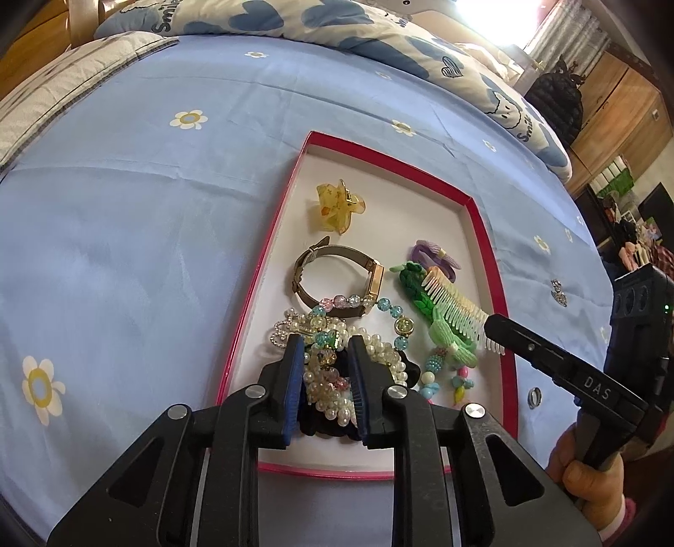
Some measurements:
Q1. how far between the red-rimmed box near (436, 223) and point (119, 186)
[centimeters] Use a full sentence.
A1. The actual distance between the red-rimmed box near (436, 223) and point (119, 186) is close to 32.2 centimeters.

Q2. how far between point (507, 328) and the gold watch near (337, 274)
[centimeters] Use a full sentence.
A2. The actual distance between point (507, 328) and the gold watch near (337, 274) is close to 13.1 centimeters.

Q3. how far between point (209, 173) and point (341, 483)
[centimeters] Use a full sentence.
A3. The actual distance between point (209, 173) and point (341, 483) is close to 25.7 centimeters.

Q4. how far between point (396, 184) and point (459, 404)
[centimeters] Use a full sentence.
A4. The actual distance between point (396, 184) and point (459, 404) is close to 23.2 centimeters.

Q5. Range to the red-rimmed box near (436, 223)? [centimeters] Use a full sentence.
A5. Relative to the camera, the red-rimmed box near (436, 223) sits at a depth of 26.4 centimeters.

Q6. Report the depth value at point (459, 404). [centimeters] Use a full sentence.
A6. The camera sees point (459, 404) at a depth of 16.3 centimeters.

